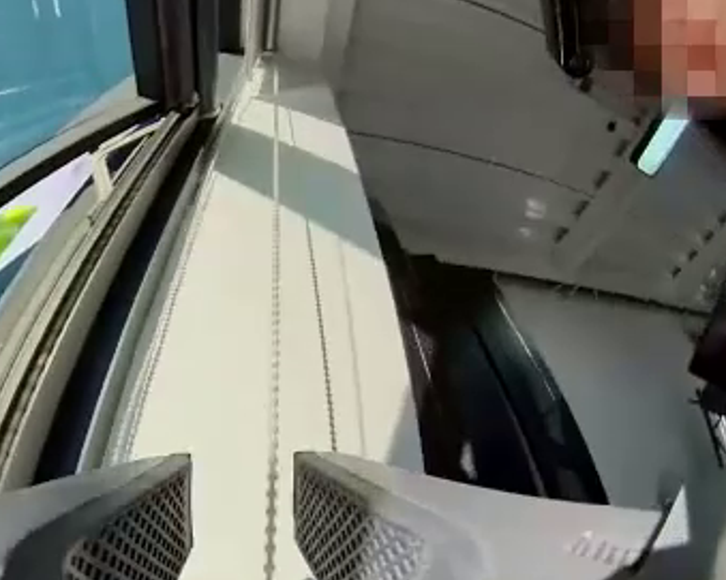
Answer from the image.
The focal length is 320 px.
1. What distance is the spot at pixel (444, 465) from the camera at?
31.4 cm.
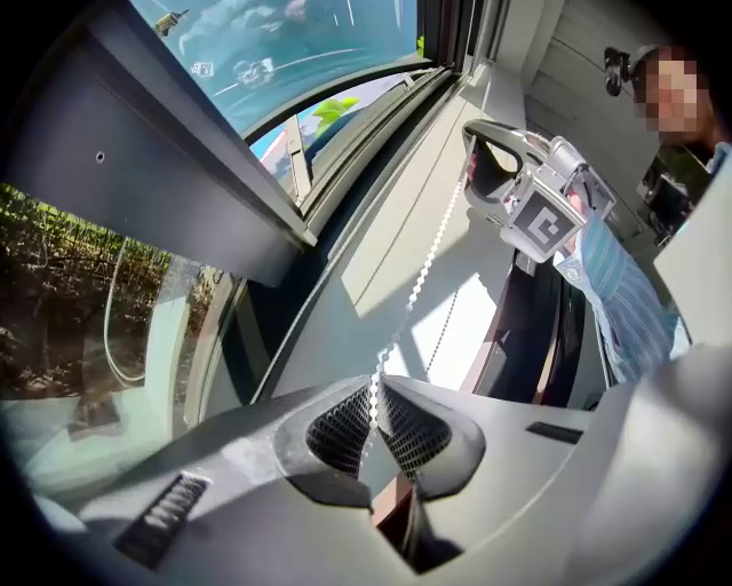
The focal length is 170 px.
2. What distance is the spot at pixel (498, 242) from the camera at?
23.6 cm.
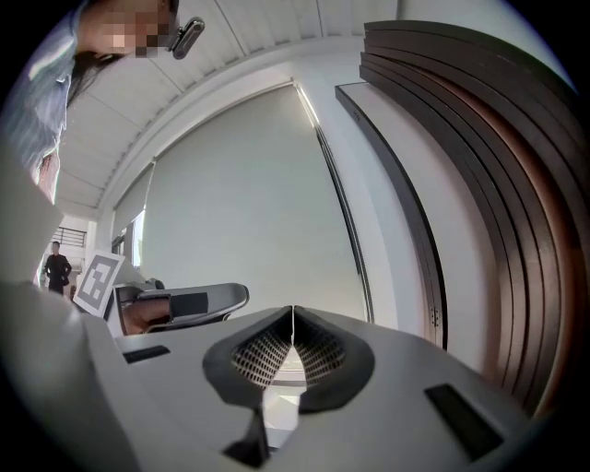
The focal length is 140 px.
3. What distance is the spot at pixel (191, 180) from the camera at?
94.0 cm.
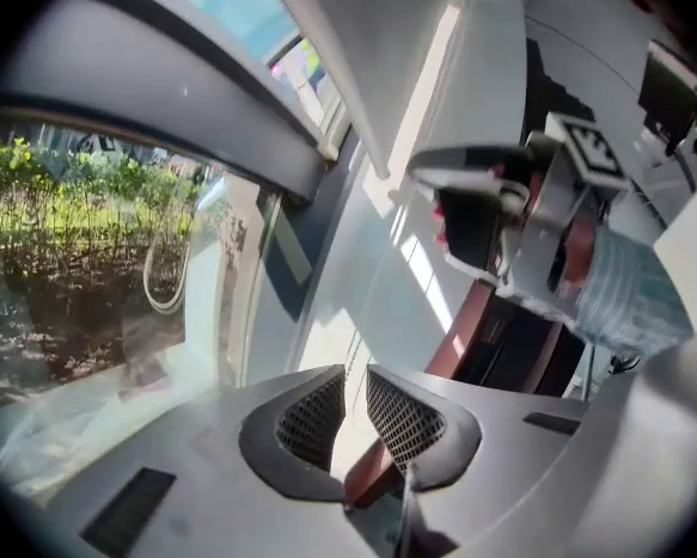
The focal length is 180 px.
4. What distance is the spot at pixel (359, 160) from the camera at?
27.1 cm.
